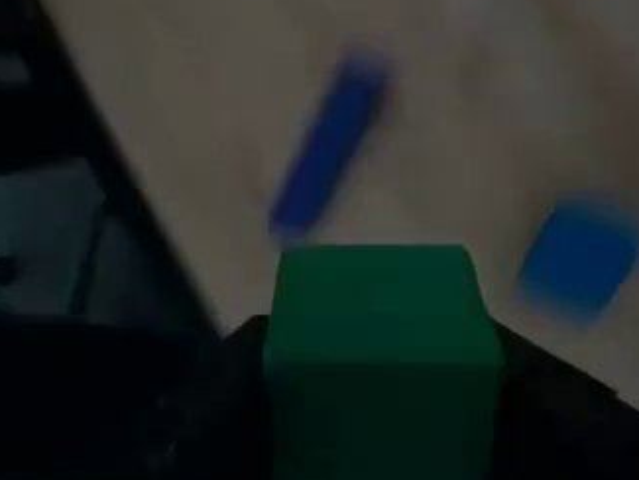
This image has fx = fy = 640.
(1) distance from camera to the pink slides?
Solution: I can't spot any pink slides.
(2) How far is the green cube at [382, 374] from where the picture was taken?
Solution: Approximately 82 millimeters.
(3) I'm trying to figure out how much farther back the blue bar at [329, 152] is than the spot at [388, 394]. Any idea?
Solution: The blue bar at [329, 152] is farther by 154 millimeters.
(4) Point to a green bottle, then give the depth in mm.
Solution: I don't see the green bottle anywhere in the frame.
